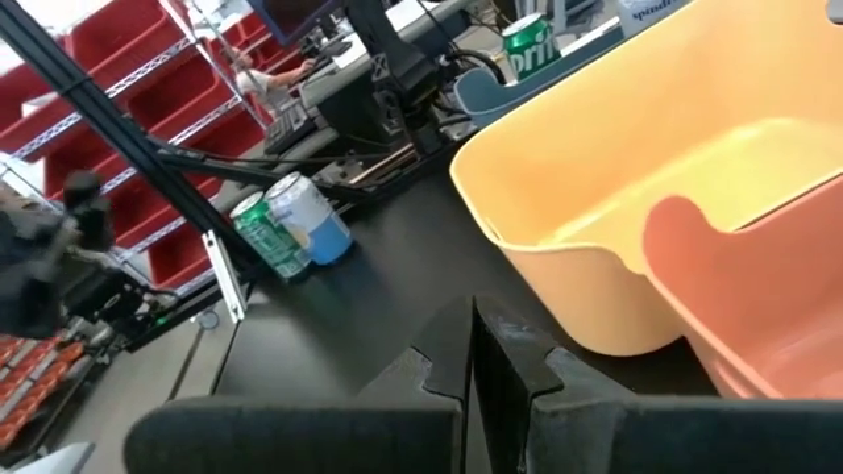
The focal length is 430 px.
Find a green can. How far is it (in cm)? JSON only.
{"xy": [268, 236], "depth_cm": 57.3}
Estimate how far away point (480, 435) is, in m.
0.279
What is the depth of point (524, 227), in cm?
37.7
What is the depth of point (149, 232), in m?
2.310
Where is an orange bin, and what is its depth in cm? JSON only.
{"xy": [686, 117], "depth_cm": 36.1}
